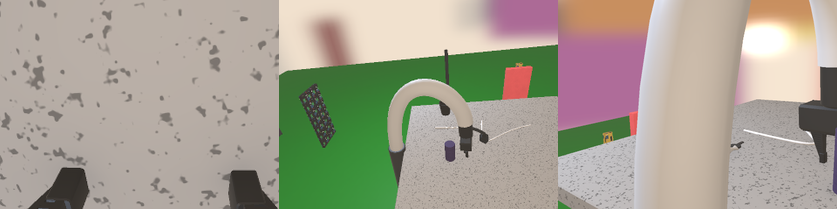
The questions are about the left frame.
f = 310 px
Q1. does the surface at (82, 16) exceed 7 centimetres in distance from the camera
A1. Yes.

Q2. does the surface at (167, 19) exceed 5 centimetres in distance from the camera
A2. Yes.

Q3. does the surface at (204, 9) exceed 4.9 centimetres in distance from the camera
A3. Yes.

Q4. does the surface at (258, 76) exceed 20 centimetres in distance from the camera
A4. No.

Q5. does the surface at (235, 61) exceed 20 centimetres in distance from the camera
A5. No.

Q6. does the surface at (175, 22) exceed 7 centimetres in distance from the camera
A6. Yes.

